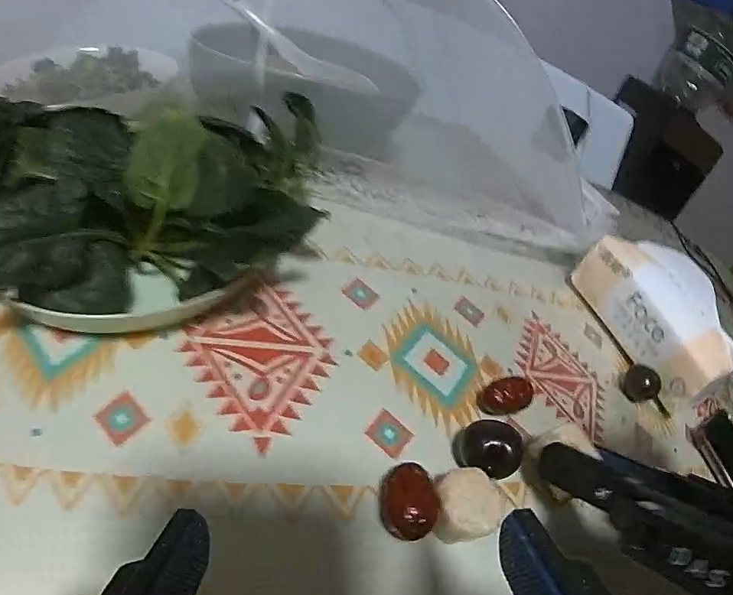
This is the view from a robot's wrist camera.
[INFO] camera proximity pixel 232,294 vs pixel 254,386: Pixel 254,386.
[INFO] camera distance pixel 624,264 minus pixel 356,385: 0.104 meters.
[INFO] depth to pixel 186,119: 0.201 meters.
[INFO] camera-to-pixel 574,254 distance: 0.365 meters.
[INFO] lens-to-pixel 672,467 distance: 0.256 meters.
